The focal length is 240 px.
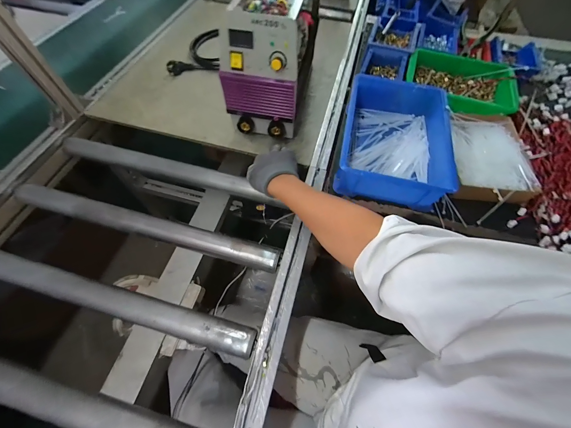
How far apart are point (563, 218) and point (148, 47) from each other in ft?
3.766

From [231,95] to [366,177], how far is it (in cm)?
31.9

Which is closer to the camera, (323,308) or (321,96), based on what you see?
(321,96)

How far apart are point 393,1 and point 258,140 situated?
117.5cm

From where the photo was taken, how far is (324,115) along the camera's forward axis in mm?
649

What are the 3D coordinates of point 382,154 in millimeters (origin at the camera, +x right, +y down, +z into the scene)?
(219, -135, 552)

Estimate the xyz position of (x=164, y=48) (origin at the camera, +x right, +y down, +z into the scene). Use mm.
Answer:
(-380, -520, 764)

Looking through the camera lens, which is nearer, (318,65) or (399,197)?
(399,197)

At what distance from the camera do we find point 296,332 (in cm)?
52.5

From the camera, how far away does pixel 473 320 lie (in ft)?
0.574

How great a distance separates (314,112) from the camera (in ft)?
2.153

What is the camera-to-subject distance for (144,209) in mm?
1029

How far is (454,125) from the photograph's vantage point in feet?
1.859

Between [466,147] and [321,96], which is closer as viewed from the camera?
[466,147]

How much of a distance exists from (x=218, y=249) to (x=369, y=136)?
427mm

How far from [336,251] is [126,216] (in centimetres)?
42.9

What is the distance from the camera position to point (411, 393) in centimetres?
21.2

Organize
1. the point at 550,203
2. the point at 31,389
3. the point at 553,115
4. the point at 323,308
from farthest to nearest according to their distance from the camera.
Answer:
the point at 323,308 → the point at 553,115 → the point at 550,203 → the point at 31,389

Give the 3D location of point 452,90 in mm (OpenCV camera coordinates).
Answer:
(443, -327, 645)

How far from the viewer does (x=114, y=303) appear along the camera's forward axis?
0.414 m

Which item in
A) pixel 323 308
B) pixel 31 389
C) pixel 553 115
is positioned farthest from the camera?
pixel 323 308

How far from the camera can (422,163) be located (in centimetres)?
52.5

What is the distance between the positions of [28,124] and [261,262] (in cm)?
76.5
